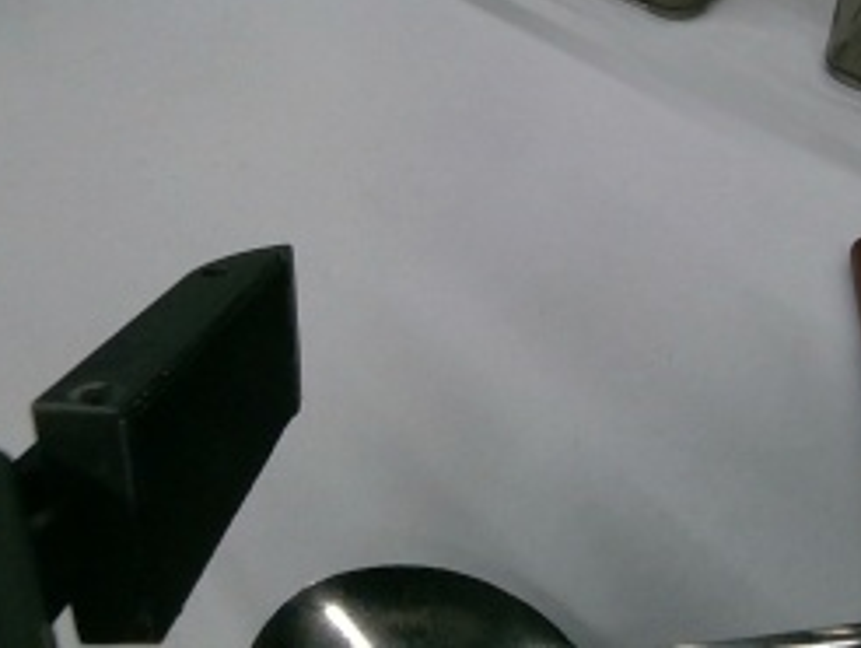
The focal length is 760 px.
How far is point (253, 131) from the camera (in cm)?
21.4
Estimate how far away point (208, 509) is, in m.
0.073
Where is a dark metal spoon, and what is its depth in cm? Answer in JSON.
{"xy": [386, 604], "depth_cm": 11.9}
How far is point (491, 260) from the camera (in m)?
0.174
